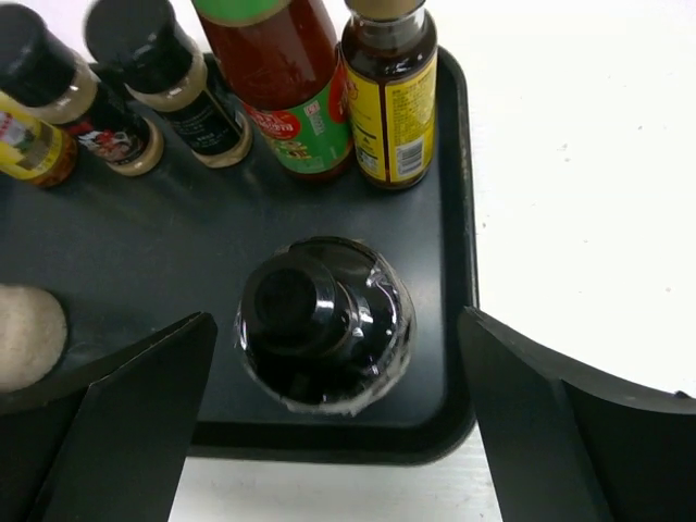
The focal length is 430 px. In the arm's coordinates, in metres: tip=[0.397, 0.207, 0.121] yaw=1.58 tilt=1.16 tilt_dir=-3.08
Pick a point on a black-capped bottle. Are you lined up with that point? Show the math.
Black-capped bottle: pixel (327, 315)
Going straight down, the gripper lands at: (335, 320)
Offset right in the image ≈ 0.006 m
Offset up in the image ≈ -0.006 m
Image right, in the arm's axes = (cos(yaw), sin(yaw)) = (cos(1.58), sin(1.58)) = (-0.009, 1.000)
Image up, in the arm's axes = (-sin(yaw), cos(yaw)) = (-1.000, -0.009)
Move = offset right × image right + offset up × image up = 0.006 × (-0.009, 1.000) + (-0.006) × (-1.000, -0.009) = (0.006, 0.006) m
Target = tip + move = (0.397, 0.207) + (0.006, 0.006) = (0.403, 0.213) m
Distance to move = √(0.006² + 0.006²) = 0.008 m
Lined up (within 0.02 m)? 0.008 < 0.02, so yes
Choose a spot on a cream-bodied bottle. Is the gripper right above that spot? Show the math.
Cream-bodied bottle: pixel (45, 75)
Going straight down, the gripper lands at: (335, 320)
Offset right in the image ≈ -0.134 m
Offset up in the image ≈ 0.117 m
Image right, in the arm's axes = (cos(yaw), sin(yaw)) = (cos(1.58), sin(1.58)) = (-0.009, 1.000)
Image up, in the arm's axes = (-sin(yaw), cos(yaw)) = (-1.000, -0.009)
Move = offset right × image right + offset up × image up = -0.134 × (-0.009, 1.000) + 0.117 × (-1.000, -0.009) = (-0.116, -0.135) m
Target = tip + move = (0.397, 0.207) + (-0.116, -0.135) = (0.281, 0.072) m
Distance to move = √((-0.116)² + (-0.135)²) = 0.178 m
Lined up (within 0.02 m)? 0.178 ≥ 0.02, so no
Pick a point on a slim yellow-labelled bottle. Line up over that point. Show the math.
Slim yellow-labelled bottle: pixel (37, 151)
Going straight down, the gripper lands at: (335, 320)
Offset right in the image ≈ -0.197 m
Offset up in the image ≈ 0.121 m
Image right, in the arm's axes = (cos(yaw), sin(yaw)) = (cos(1.58), sin(1.58)) = (-0.009, 1.000)
Image up, in the arm's axes = (-sin(yaw), cos(yaw)) = (-1.000, -0.009)
Move = offset right × image right + offset up × image up = -0.197 × (-0.009, 1.000) + 0.121 × (-1.000, -0.009) = (-0.119, -0.198) m
Target = tip + move = (0.397, 0.207) + (-0.119, -0.198) = (0.278, 0.009) m
Distance to move = √((-0.119)² + (-0.198)²) = 0.231 m
Lined up already (within 0.02 m)? 0.231 ≥ 0.02, so no
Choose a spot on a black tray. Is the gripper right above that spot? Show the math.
Black tray: pixel (136, 255)
Going straight down, the gripper lands at: (335, 320)
Offset right in the image ≈ -0.144 m
Offset up in the image ≈ 0.060 m
Image right, in the arm's axes = (cos(yaw), sin(yaw)) = (cos(1.58), sin(1.58)) = (-0.009, 1.000)
Image up, in the arm's axes = (-sin(yaw), cos(yaw)) = (-1.000, -0.009)
Move = offset right × image right + offset up × image up = -0.144 × (-0.009, 1.000) + 0.060 × (-1.000, -0.009) = (-0.059, -0.145) m
Target = tip + move = (0.397, 0.207) + (-0.059, -0.145) = (0.338, 0.062) m
Distance to move = √((-0.059)² + (-0.145)²) = 0.157 m
Lined up (within 0.02 m)? 0.157 ≥ 0.02, so no
